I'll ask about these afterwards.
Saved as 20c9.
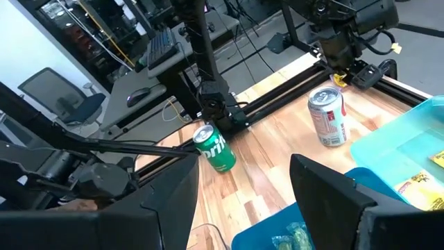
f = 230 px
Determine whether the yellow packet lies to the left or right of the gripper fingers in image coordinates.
right
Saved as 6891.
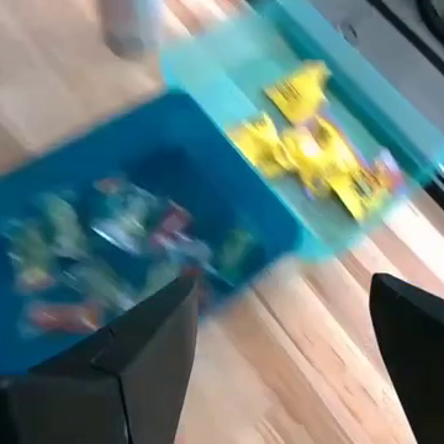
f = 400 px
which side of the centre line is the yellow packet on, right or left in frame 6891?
right
